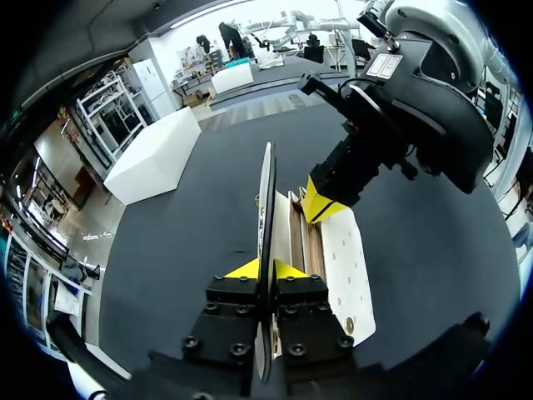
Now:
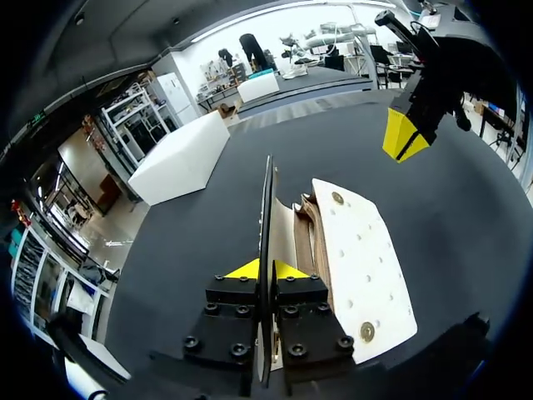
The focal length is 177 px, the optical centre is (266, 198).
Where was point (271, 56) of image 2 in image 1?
[250, 43]
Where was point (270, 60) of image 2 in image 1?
[248, 47]
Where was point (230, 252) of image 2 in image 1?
[203, 254]
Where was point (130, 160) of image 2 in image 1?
[104, 151]
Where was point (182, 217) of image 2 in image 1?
[158, 218]
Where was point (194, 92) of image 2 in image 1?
[169, 79]
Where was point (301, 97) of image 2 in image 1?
[275, 90]
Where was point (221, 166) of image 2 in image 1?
[193, 164]
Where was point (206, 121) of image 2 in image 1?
[178, 118]
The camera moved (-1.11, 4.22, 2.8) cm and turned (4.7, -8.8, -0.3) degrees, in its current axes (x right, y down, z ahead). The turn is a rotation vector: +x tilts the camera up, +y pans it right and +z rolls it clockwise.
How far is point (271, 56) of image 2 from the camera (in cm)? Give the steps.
In image 1: (250, 43)
Lens distortion: too large to triangulate
Depth: about 361.7 cm
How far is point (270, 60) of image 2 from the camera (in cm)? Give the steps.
In image 1: (248, 47)
Lens distortion: too large to triangulate
Depth: about 364.3 cm
